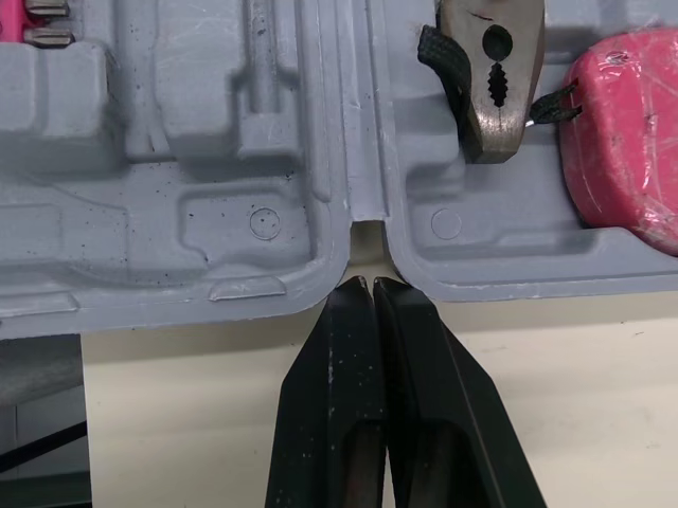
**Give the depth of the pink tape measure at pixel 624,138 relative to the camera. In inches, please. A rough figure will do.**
Approximately 4in.

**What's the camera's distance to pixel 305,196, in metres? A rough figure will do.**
Approximately 0.10m.

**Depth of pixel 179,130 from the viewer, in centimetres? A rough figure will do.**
Approximately 9cm.

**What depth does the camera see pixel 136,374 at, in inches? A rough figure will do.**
Approximately 4in.

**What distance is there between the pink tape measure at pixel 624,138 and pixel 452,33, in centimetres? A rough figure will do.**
Approximately 5cm.

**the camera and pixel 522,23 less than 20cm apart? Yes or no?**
Yes.

